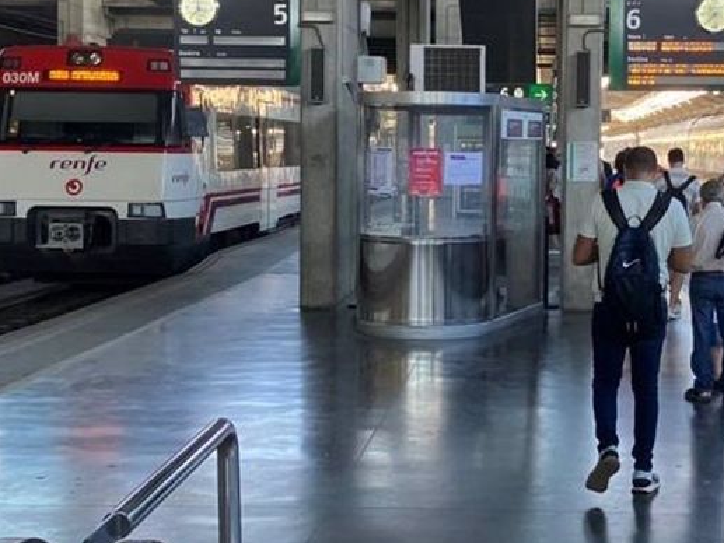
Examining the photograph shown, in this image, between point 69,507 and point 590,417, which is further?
point 590,417

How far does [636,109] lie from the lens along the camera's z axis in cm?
7771

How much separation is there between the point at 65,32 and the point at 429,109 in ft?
95.9

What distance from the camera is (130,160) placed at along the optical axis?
17.4m

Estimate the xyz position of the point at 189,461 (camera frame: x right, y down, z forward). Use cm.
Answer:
(-55, 61, 472)

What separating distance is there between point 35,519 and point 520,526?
7.43 feet

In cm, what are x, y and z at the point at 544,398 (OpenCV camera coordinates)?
(129, 90, 1022)

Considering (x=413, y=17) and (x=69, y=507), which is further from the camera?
(x=413, y=17)

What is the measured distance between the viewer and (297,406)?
9880 mm

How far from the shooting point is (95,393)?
10398 mm

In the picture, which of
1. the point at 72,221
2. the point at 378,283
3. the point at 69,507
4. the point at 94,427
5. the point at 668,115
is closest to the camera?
the point at 69,507

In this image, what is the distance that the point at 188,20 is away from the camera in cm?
1729

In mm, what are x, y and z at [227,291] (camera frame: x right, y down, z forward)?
(-1588, 242, 17561)

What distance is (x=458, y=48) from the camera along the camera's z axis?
17.3m

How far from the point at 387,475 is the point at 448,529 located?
1.16 meters

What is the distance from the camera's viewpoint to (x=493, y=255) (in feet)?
44.9

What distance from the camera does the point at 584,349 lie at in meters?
12.8

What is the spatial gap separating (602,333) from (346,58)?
873cm

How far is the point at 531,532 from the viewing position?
660 cm

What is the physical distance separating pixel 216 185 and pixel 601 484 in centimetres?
1405

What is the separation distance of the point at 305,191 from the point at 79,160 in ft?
11.4

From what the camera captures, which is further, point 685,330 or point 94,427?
point 685,330

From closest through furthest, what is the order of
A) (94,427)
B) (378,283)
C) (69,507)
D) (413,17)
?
(69,507), (94,427), (378,283), (413,17)
